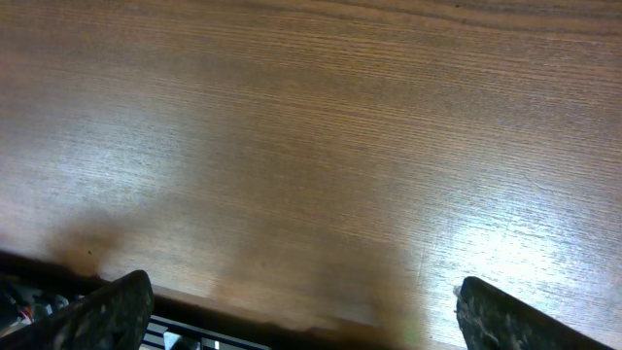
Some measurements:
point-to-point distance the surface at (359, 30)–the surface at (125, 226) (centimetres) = 31.1
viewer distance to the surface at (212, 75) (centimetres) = 26.5
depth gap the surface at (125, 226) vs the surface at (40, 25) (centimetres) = 6.1
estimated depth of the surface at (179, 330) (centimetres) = 35.7
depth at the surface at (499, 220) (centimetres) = 25.3
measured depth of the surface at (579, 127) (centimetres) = 21.8
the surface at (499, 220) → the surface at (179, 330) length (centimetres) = 34.8
